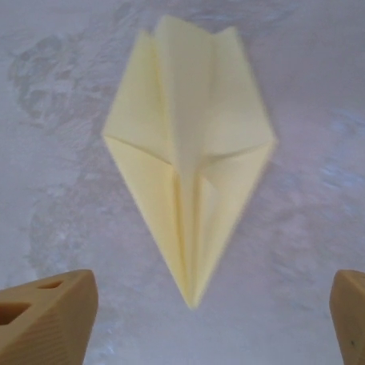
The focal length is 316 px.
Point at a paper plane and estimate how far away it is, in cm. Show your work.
Position in the image: (190, 157)
Edge pixels: (128, 187), (267, 117)
Size in the image = √((267 − 128)² + (187 − 117)²) = 156 px
Real size ≈ 11.6 cm
Depth = focal length × real size / size in the image = 316 × 11.6 / 156 = 23.5 cm
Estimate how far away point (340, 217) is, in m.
0.22
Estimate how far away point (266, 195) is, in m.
0.23
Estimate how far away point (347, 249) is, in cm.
21.9
